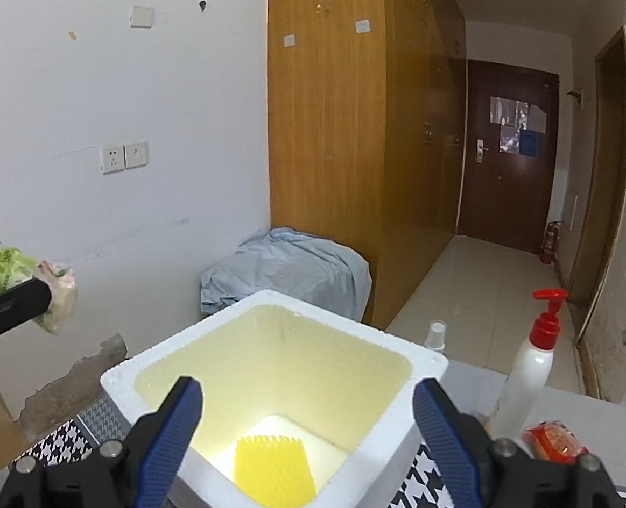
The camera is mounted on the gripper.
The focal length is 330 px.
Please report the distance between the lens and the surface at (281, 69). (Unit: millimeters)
1373 millimeters.
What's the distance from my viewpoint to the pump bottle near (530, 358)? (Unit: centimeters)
23.3 centimeters.
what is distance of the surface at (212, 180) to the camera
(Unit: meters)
1.302 meters.
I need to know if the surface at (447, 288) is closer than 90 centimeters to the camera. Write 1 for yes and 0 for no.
0
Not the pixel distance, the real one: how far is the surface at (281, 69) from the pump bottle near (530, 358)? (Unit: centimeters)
152.7 centimeters.
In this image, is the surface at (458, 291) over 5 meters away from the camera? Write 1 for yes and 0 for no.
0
